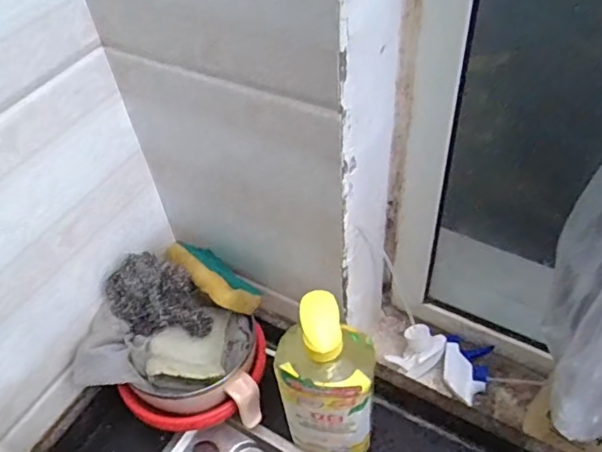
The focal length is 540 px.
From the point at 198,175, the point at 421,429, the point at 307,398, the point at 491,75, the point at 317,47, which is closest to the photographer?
the point at 317,47

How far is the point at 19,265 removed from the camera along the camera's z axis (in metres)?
0.51

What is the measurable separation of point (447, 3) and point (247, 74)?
165 mm

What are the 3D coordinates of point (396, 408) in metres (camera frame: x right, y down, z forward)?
(0.115, 0.222, 0.659)

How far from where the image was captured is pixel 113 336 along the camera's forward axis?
595mm

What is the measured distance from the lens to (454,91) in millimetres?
472

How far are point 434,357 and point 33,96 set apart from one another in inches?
21.07

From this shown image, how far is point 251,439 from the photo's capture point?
65.4 cm

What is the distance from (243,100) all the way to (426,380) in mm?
437

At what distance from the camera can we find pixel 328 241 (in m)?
0.54

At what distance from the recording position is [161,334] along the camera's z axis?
640 millimetres

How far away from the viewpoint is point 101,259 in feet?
2.01

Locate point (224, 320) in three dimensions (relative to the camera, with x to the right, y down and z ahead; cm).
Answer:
(-9.4, 11.5, 66.2)

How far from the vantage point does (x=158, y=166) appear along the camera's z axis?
60.8 cm

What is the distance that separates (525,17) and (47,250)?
1.900 ft

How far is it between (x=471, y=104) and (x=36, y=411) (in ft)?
2.21

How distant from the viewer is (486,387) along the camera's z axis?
0.66 m

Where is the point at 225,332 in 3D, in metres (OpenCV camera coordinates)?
(-0.092, 0.129, 0.662)

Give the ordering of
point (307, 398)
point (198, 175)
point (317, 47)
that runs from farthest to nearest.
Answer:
point (198, 175)
point (307, 398)
point (317, 47)

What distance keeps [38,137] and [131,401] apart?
309 mm

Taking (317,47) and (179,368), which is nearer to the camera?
(317,47)

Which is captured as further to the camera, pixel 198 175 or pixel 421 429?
pixel 421 429

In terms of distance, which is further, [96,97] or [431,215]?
[431,215]
